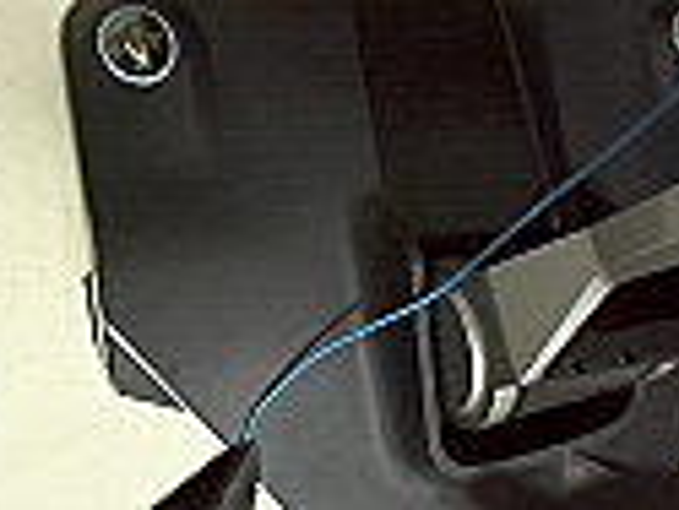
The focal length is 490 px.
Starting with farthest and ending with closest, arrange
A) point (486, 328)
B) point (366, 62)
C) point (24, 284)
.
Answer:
1. point (24, 284)
2. point (366, 62)
3. point (486, 328)

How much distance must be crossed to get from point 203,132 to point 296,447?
0.811 ft

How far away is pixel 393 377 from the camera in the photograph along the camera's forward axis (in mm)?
377

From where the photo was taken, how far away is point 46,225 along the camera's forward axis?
0.60m

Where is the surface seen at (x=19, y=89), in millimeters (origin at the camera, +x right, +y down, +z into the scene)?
(-386, -200, 587)

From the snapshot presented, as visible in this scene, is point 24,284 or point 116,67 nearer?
point 116,67

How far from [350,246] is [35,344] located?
46.0cm

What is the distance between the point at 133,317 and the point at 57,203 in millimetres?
341

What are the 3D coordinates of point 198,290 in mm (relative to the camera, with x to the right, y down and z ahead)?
(-105, 26, 364)

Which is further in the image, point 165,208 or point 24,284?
point 24,284

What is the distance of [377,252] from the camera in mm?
389

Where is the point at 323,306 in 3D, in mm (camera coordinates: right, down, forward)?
(-13, 40, 380)

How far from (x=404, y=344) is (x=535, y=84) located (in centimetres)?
29.8

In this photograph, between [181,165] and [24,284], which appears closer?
[181,165]

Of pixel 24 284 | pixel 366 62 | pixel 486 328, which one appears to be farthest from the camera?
pixel 24 284

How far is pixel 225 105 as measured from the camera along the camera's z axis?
0.38 meters

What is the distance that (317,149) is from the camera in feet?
1.28

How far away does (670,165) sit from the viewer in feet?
1.68

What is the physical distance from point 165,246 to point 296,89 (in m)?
0.16

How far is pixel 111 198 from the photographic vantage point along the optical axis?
35.3 centimetres

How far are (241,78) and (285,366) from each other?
22.4cm

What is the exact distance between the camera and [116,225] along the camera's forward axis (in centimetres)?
35.4

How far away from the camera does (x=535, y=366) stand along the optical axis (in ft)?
1.06
